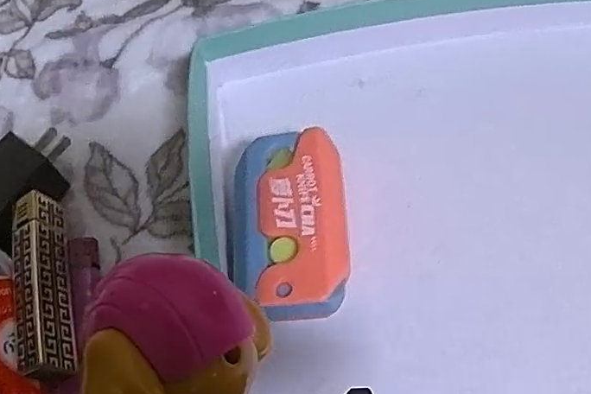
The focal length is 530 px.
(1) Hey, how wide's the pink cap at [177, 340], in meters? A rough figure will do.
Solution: Probably around 0.03 m.
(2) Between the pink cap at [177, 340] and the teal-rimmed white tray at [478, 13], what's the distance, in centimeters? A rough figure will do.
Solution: Around 21 cm, point to point.
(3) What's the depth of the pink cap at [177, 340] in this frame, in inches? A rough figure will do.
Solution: 4 in or so.
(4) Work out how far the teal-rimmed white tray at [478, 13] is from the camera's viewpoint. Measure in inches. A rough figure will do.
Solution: Its depth is about 8 in.
